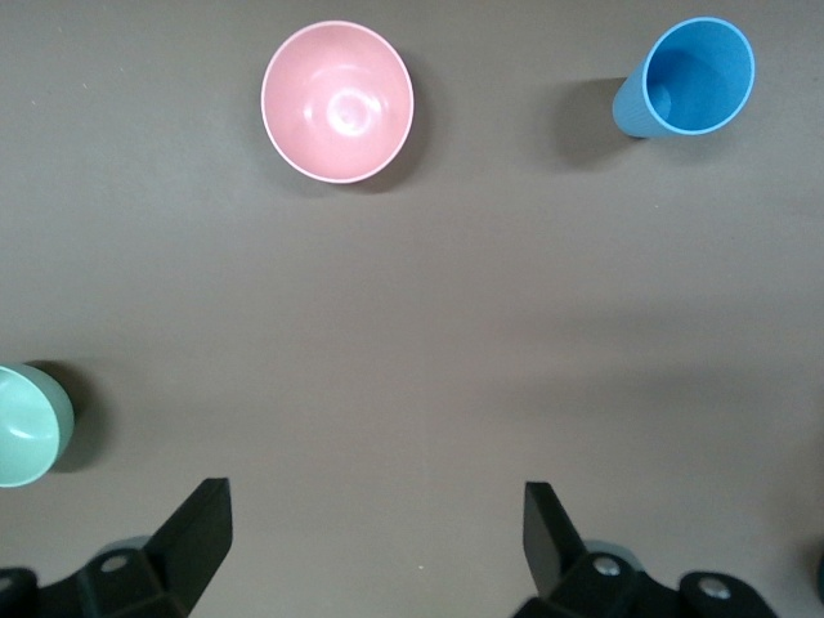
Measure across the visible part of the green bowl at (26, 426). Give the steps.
True span ~ 11.6 cm
Opposite edges: (37, 370), (37, 479)
Apparent span = 479 - 370 = 109 px
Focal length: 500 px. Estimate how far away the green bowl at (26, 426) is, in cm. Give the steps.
Depth = focal length * true span / apparent span = 500 * 11.6 / 109 = 53.2 cm
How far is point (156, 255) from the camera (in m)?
0.524
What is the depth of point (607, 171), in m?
0.488
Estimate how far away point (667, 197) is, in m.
0.490
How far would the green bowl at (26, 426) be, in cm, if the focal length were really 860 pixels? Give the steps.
Depth = focal length * true span / apparent span = 860 * 11.6 / 109 = 91.5 cm
